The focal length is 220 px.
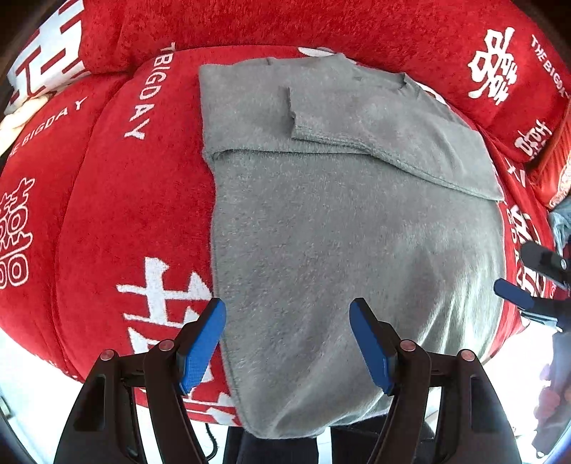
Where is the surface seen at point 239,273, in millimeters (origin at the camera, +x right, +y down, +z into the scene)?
(-35, 23, 161)

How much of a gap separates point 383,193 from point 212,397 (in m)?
0.252

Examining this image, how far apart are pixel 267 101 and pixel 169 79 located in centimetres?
16.4

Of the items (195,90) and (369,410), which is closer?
(369,410)

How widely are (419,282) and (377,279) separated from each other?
47mm

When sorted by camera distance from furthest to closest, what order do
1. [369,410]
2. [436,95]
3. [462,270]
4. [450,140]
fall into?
[436,95], [450,140], [462,270], [369,410]

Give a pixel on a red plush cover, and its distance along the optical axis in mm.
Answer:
(106, 213), 162 mm

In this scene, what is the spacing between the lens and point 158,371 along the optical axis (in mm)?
57

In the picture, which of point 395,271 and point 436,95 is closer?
point 395,271

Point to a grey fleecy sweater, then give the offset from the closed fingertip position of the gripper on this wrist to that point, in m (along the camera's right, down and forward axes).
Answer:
(339,232), offset (0.043, -0.043, 0.047)

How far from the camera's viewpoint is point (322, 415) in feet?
0.520

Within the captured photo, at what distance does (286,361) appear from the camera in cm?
15.7

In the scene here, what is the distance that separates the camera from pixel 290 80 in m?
0.202

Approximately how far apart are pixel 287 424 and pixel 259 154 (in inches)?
10.03

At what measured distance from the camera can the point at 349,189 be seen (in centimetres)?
18.7

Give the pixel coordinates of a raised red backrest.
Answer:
[321, 25]

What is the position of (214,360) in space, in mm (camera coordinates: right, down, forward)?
(-61, 99, 159)

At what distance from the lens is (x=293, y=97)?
0.192 m

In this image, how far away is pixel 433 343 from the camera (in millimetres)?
173

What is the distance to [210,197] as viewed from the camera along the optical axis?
6.95 inches
